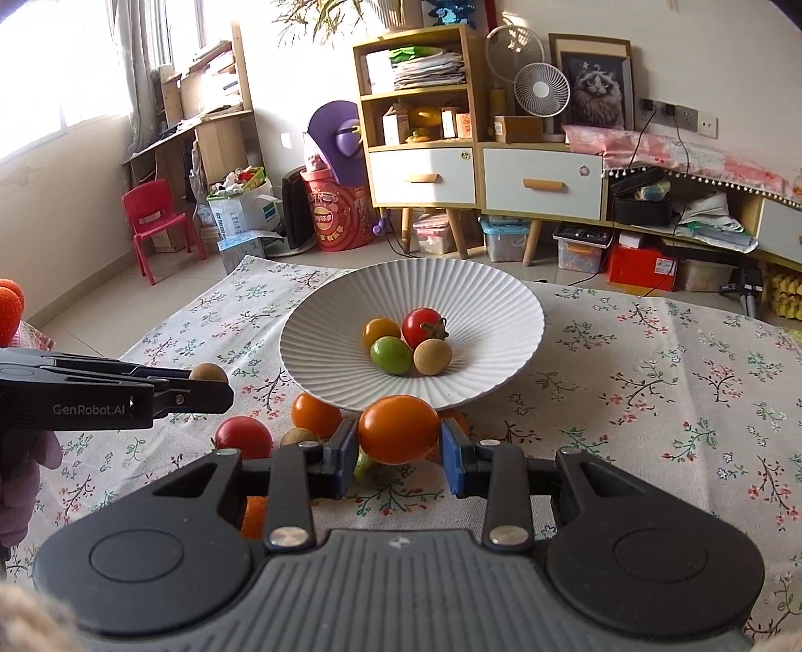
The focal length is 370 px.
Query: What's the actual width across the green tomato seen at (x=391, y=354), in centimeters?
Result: about 3.3cm
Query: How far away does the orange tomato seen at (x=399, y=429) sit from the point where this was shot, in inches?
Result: about 5.3in
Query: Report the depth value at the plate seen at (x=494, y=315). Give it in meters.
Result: about 0.306m
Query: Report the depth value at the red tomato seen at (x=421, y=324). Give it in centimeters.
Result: about 28.5cm
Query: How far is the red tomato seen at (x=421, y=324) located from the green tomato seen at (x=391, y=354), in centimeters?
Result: about 3.3cm
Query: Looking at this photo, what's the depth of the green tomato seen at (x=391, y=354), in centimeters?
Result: about 27.9cm
